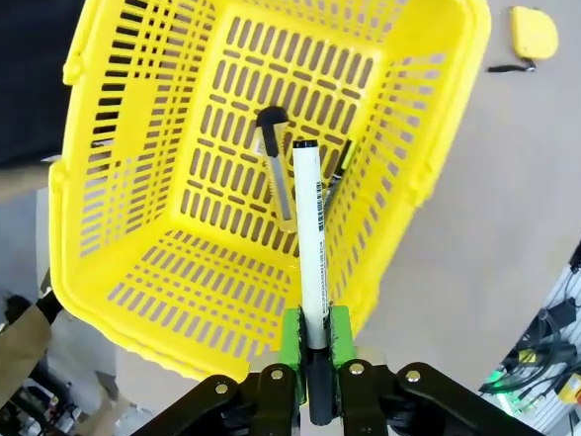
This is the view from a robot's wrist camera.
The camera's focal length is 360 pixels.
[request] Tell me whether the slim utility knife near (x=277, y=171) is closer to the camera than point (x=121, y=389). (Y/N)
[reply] Y
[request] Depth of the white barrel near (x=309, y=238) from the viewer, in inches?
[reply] It's 5.1 in away.
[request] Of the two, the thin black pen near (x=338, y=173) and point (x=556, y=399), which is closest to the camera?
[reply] That's the thin black pen near (x=338, y=173).
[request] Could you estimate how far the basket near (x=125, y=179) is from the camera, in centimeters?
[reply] Roughly 32.5 cm.
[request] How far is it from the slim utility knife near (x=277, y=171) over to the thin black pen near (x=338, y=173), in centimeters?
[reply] My estimate is 6.8 cm.
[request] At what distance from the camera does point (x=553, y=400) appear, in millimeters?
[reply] Estimated at 644 mm.
